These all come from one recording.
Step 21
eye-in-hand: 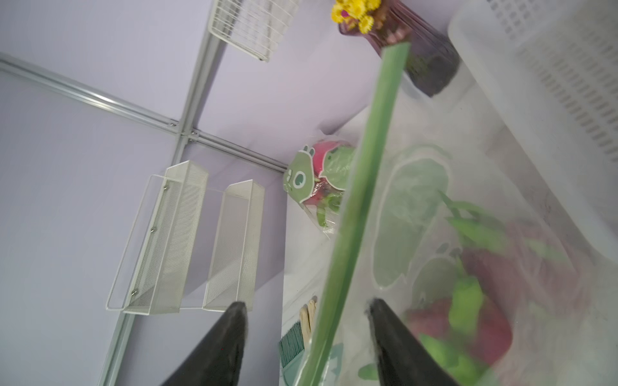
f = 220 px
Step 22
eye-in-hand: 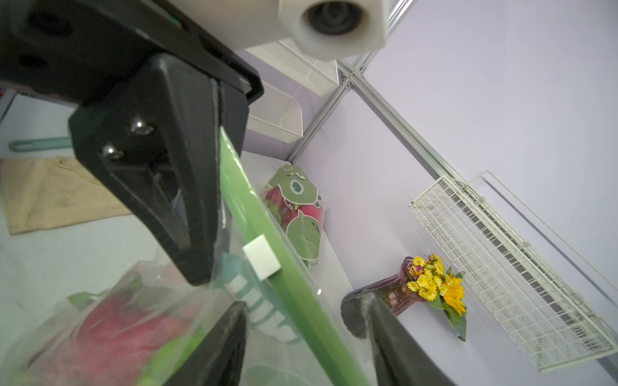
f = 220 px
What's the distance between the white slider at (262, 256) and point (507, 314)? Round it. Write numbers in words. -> fifty-nine centimetres
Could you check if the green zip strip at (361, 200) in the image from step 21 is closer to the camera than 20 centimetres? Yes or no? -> yes
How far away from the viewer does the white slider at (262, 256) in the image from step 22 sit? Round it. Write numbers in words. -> eight centimetres
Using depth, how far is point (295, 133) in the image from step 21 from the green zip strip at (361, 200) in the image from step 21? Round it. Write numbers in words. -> sixty-five centimetres
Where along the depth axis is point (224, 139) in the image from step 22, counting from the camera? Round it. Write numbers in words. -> nine centimetres
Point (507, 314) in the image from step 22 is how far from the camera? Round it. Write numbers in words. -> forty-three centimetres
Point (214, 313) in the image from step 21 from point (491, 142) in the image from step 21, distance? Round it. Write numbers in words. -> seventy-one centimetres
